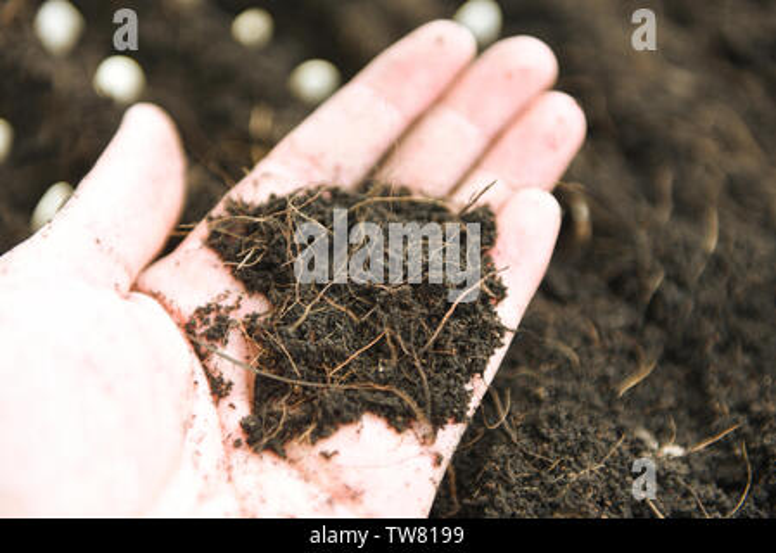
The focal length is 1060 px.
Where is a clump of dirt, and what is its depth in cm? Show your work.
Location: (360, 315)
Opposite edges: (204, 308), (498, 318)
Span in the image = sqrt((498 - 204)^2 + (318 - 308)^2) = 294 px
Physical span ≈ 7.8 cm
Depth = focal length * physical span / span in the image = 1060 * 7.8 / 294 = 28.1 cm
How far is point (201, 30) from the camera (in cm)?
35.1
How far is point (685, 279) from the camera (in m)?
0.320
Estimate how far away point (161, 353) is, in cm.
26.6
